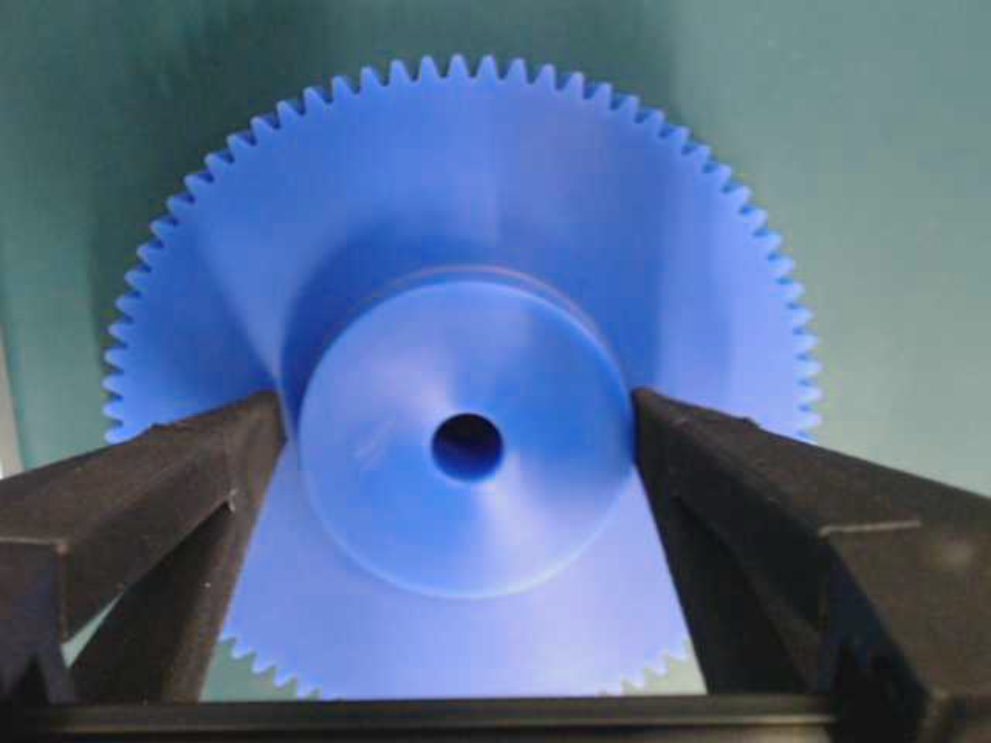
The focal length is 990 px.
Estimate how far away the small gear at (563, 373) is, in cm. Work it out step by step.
Real span ≈ 12.8 cm
Edges: (105, 383), (814, 369)
Span in the image = √((814 - 105)² + (383 - 369)²) = 709 px
Distance from the camera = focal length · real span / span in the image = 990 · 12.8 / 709 = 17.9 cm
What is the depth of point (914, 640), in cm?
8.3
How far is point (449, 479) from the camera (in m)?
0.170
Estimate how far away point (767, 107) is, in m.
0.187
